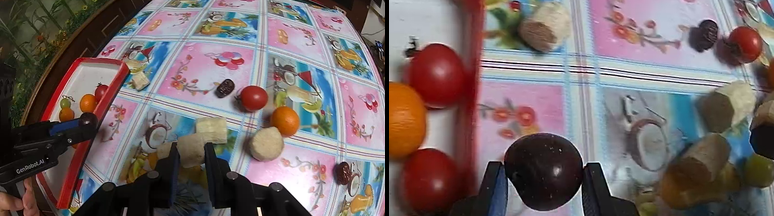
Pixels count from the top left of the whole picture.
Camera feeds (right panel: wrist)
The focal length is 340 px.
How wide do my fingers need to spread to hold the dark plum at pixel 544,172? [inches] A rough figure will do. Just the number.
1

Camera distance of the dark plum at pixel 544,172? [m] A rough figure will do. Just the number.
0.11

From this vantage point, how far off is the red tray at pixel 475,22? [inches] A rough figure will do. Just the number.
7

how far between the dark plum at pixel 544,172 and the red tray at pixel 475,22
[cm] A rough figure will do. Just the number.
10

